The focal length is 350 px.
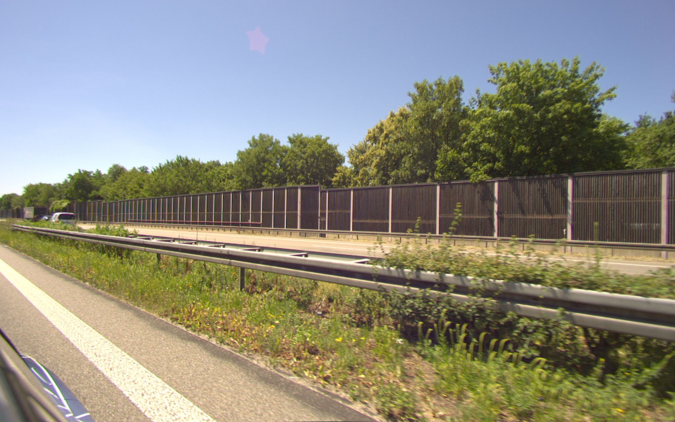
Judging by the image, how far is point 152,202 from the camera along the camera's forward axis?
188ft

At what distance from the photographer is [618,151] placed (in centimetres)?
2095

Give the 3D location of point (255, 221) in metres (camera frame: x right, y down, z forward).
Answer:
(-8.46, 1.25, 38.69)

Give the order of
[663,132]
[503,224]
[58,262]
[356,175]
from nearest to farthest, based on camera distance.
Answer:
[58,262] < [503,224] < [663,132] < [356,175]

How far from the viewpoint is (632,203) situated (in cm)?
1814

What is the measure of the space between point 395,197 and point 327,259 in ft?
52.4

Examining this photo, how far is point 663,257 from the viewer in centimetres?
1703

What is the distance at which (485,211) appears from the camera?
908 inches

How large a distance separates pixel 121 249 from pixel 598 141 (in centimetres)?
2403

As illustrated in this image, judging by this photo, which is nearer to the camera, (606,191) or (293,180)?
(606,191)

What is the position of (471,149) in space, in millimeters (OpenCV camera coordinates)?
(9921, -4202, 25045)

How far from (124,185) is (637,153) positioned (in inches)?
3222

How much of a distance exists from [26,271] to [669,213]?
25.9 meters

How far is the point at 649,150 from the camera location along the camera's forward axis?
24113 millimetres

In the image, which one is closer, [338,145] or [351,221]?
[351,221]

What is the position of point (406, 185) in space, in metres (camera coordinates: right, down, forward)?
(5.75, -1.80, 26.99)

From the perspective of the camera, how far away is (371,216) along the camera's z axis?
2919cm

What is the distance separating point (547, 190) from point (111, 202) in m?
80.6

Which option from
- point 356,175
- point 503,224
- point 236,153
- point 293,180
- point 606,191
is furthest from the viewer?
point 236,153

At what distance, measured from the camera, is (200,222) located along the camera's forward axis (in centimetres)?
4674

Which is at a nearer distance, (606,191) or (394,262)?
(394,262)

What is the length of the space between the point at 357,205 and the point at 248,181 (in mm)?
16845

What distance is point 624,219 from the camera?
1833 centimetres
